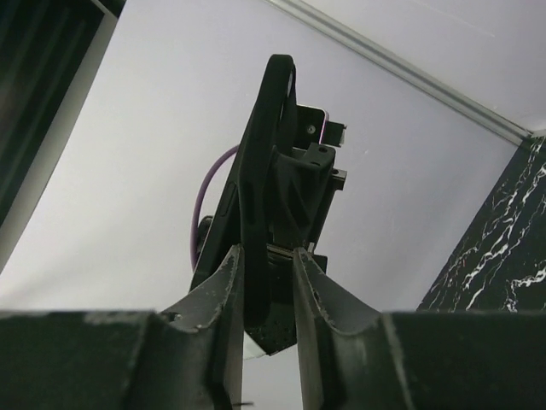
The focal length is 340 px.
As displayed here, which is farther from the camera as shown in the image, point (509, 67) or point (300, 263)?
point (509, 67)

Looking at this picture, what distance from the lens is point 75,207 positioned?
2.635ft

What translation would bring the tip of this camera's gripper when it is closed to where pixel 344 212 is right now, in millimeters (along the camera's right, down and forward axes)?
(161, -11, 634)

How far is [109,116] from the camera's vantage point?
0.77m

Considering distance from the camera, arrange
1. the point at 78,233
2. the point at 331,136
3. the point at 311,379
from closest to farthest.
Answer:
the point at 311,379
the point at 331,136
the point at 78,233

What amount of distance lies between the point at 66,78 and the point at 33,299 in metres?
1.53

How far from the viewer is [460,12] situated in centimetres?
51.0

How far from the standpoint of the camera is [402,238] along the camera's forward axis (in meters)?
0.78

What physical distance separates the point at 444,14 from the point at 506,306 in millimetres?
467

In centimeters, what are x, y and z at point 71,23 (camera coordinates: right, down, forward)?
(-111.1, -100.2, 178.9)

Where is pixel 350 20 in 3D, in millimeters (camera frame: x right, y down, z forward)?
(153, -389, 688)

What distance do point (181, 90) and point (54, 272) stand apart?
552 millimetres

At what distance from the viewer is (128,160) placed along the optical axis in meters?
0.78

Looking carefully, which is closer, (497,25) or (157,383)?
(157,383)

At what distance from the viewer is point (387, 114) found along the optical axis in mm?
756

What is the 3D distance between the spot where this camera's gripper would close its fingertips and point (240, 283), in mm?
45

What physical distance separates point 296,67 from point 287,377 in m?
0.75

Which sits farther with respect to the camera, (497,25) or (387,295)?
(387,295)

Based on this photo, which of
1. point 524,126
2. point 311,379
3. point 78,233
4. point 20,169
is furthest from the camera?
point 20,169

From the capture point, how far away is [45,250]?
0.82 meters

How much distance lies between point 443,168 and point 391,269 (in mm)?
262

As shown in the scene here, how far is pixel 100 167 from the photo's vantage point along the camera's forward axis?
0.79 m

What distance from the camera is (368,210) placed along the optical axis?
0.78 metres

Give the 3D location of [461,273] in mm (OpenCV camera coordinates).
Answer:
(360, 126, 643)

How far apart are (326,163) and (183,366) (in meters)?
0.22

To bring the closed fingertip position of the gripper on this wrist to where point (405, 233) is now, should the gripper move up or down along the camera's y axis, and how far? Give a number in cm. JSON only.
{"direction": "down", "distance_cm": 3.9}

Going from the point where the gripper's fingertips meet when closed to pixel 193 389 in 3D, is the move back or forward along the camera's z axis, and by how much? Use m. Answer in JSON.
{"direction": "back", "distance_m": 0.092}
